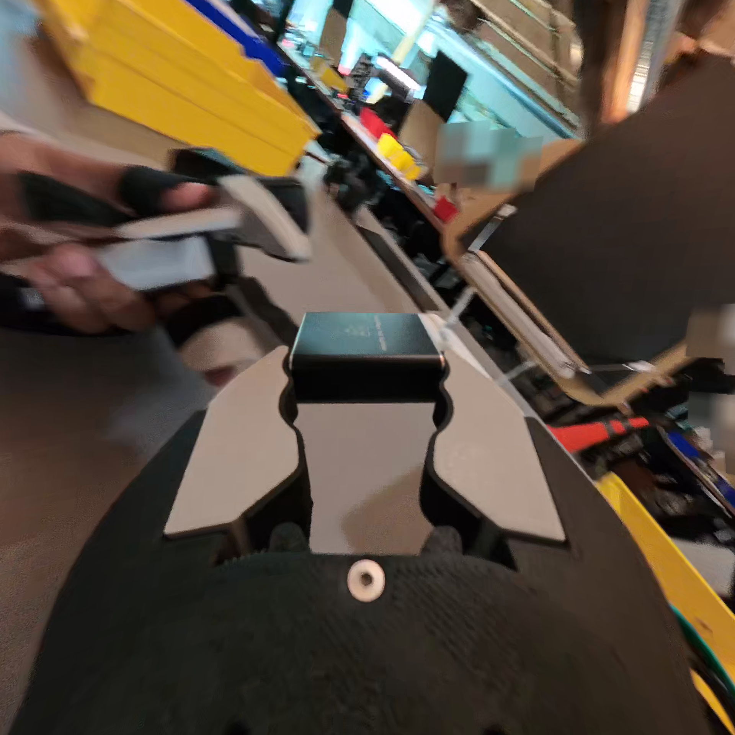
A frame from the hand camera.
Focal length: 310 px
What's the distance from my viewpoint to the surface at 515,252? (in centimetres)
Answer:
42.7
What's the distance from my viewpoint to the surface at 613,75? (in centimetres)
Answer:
376.4
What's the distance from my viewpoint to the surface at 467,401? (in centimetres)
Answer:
9.7
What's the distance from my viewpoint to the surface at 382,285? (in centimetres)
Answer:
56.6
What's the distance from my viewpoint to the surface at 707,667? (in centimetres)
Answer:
22.8
